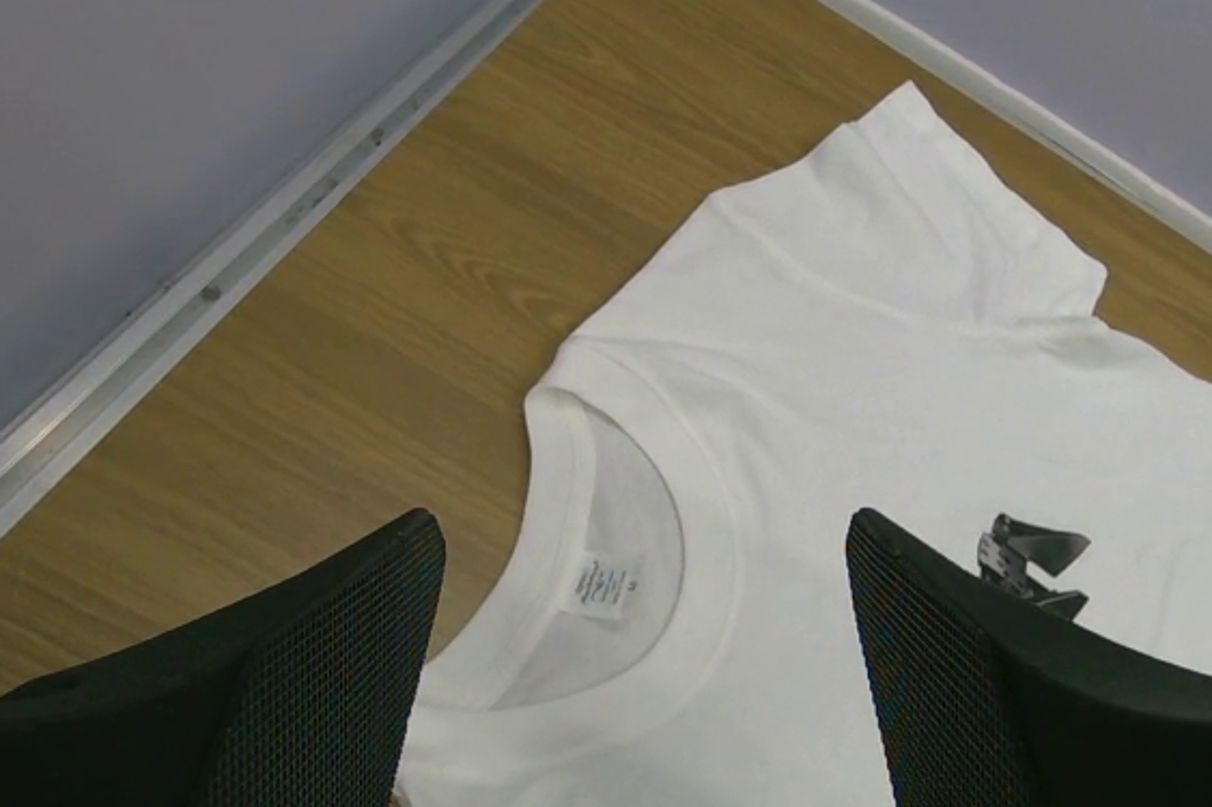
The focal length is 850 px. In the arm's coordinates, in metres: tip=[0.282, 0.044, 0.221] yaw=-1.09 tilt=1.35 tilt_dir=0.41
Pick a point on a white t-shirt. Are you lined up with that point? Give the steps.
White t-shirt: pixel (864, 330)
Spot straight below the gripper: (503, 701)
Offset right in the image ≈ 0.171 m
Offset up in the image ≈ 0.195 m
Image right, in the arm's axes = (cos(yaw), sin(yaw)) = (cos(-1.09), sin(-1.09)) = (0.462, -0.887)
Image up, in the arm's axes = (-sin(yaw), cos(yaw)) = (0.887, 0.462)
Move = offset right × image right + offset up × image up = 0.171 × (0.462, -0.887) + 0.195 × (0.887, 0.462) = (0.252, -0.062) m
New position = tip + move = (0.282, 0.044) + (0.252, -0.062) = (0.534, -0.018) m
Distance to move = √(0.252² + (-0.062)²) = 0.260 m
Lined up (within 0.02 m)? 0.260 ≥ 0.02, so no
